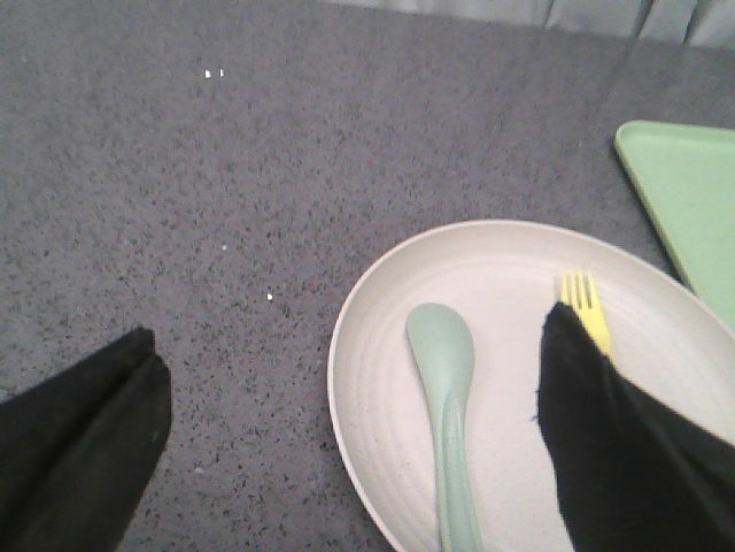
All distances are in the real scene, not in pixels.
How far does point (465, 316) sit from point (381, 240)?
7.7cm

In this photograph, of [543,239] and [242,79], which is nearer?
[543,239]

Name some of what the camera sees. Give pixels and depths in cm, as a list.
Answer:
- spoon [442,358]: 29.6 cm
- plate [505,299]: 34.7 cm

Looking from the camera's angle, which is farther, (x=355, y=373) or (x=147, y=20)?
(x=147, y=20)

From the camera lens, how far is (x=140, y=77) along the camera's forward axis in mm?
470

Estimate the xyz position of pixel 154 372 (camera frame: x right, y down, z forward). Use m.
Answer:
(-0.035, 0.020, 0.092)

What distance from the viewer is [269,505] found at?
25.2 centimetres

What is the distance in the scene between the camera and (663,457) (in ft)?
0.23

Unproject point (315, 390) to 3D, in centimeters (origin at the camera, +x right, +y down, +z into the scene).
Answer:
(-2.8, 7.3, 29.3)

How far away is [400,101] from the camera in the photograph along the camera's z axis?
492 millimetres

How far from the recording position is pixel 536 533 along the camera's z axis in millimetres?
258

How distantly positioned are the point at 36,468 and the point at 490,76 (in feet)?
1.76

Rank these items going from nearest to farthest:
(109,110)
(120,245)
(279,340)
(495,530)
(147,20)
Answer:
(495,530) < (279,340) < (120,245) < (109,110) < (147,20)

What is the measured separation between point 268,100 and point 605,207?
28.0cm

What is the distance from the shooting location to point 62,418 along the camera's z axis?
0.07 metres

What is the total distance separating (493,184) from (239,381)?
0.24 metres

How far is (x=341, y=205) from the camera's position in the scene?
391 millimetres

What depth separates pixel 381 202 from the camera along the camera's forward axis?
1.305 feet
